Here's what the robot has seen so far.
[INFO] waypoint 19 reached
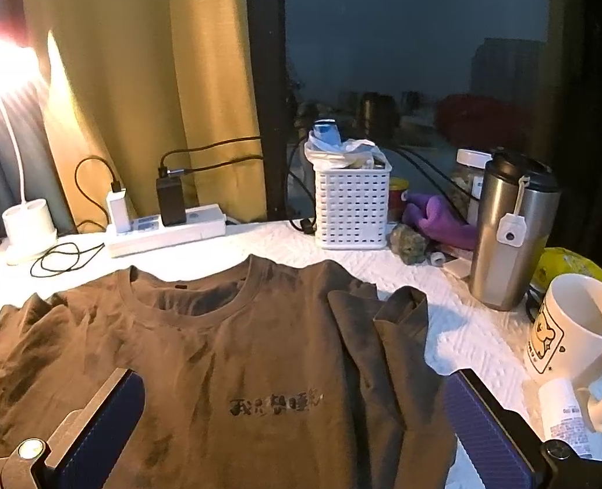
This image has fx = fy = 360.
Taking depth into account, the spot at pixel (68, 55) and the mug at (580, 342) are 66.1 centimeters apart.
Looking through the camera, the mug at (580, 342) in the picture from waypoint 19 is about 21.7 centimeters away.
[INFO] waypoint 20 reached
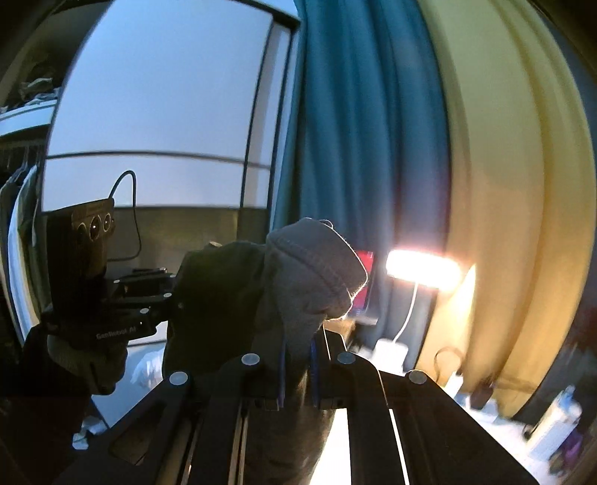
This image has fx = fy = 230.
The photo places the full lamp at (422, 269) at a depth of 45.0 centimeters.
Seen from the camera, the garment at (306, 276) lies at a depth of 10.3 centimeters.
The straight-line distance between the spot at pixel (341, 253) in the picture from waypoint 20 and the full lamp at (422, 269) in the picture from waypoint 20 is 42.5 centimeters.
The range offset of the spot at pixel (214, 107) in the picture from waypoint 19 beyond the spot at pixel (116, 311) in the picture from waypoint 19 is 10.2 centimeters.
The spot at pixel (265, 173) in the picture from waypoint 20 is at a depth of 68.3 centimeters.
